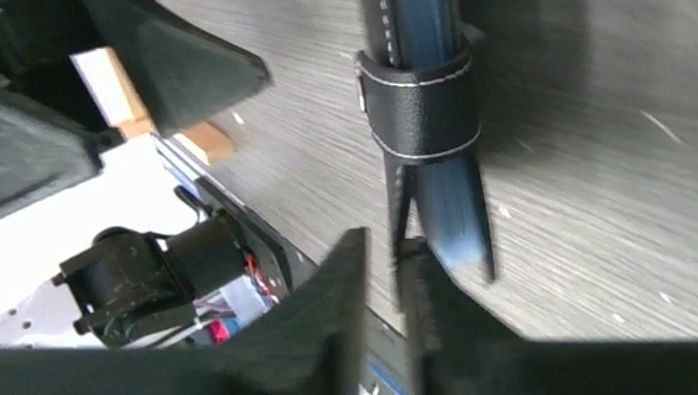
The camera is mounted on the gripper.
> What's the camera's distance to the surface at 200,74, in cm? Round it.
Approximately 26 cm.
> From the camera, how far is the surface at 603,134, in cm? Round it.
Approximately 15 cm.
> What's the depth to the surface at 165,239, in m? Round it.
0.57 m or so.
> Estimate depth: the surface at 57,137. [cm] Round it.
18 cm.
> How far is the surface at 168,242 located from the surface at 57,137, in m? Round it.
roughly 0.39 m
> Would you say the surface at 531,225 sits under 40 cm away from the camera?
yes
